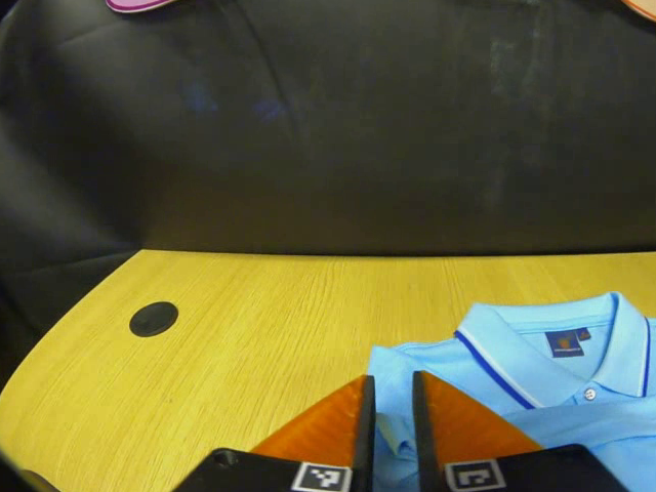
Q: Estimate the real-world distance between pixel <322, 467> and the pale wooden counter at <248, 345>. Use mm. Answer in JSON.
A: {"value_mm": 173}
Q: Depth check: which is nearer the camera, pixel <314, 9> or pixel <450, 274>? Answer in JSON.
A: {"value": "pixel <314, 9>"}
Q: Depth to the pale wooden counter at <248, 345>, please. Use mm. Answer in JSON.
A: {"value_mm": 232}
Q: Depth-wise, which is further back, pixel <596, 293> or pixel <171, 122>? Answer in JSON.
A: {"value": "pixel <171, 122>"}
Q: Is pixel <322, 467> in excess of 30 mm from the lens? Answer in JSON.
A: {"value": true}
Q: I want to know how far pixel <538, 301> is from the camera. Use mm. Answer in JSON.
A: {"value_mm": 237}
